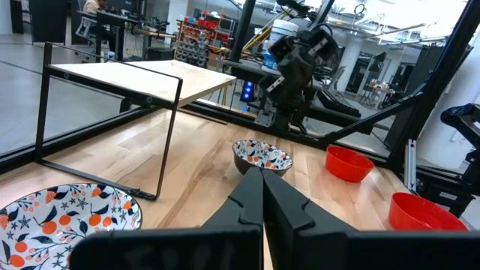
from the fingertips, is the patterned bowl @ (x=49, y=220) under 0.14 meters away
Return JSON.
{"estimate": false}
